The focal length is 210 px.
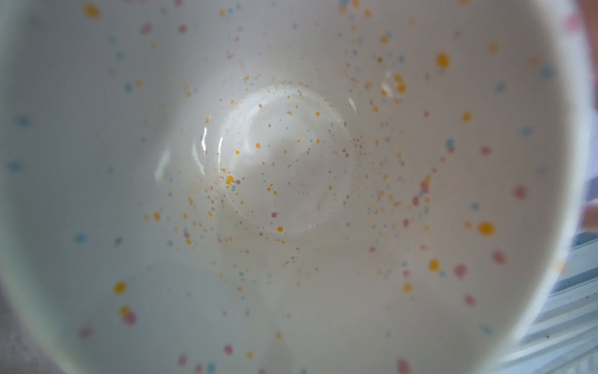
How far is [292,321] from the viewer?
0.060 m

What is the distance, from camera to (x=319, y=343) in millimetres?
37

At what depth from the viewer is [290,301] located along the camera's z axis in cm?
6.6

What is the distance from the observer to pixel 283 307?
0.064m

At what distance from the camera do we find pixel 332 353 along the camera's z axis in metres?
0.035

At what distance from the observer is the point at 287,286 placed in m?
0.051

